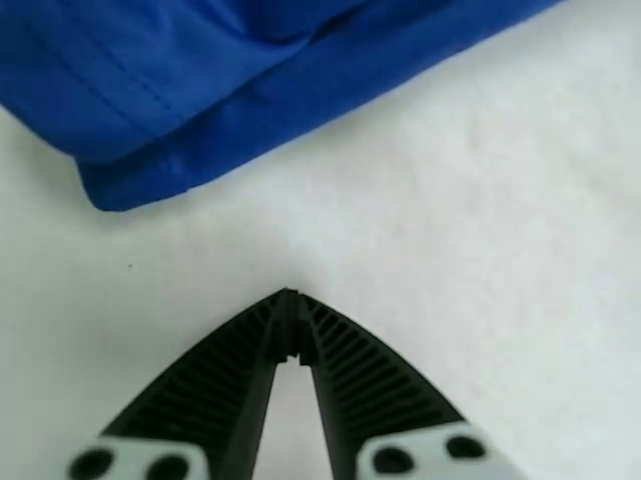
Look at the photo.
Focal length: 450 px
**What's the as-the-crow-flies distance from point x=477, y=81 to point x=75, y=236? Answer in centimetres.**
11

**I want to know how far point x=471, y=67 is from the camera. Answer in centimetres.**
11

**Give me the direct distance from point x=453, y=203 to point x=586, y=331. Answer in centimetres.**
5

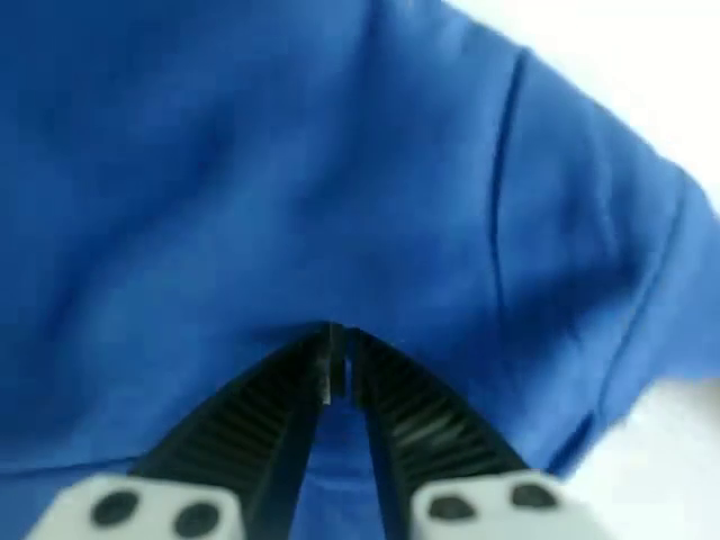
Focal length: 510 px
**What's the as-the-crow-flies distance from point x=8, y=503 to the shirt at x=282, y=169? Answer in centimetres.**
11

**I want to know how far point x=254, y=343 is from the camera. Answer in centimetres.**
13

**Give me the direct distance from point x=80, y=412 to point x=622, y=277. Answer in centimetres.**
14

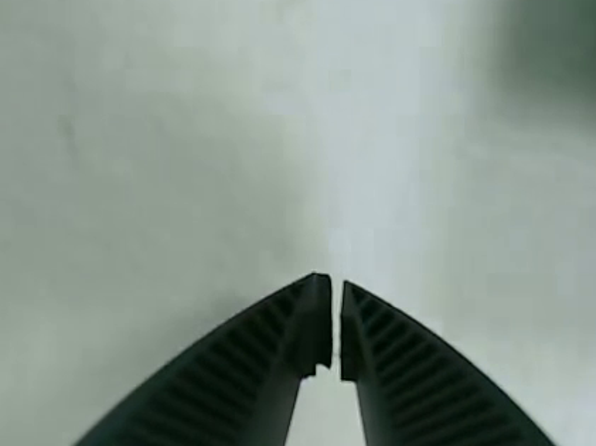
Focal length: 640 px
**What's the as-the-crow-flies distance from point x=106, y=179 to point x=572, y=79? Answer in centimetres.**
11

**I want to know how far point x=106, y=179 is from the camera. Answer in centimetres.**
14

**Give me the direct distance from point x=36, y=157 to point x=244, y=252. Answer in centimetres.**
5

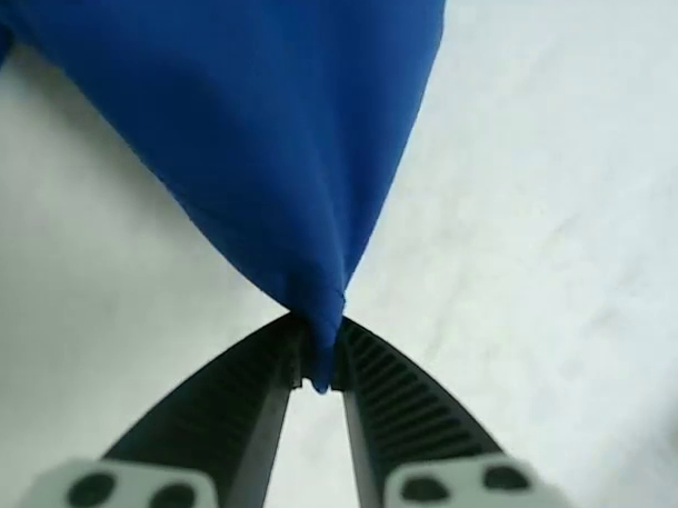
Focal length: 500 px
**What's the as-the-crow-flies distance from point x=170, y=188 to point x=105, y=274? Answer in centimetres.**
3

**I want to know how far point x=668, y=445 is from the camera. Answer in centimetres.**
17

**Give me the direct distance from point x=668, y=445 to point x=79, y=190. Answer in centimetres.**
21

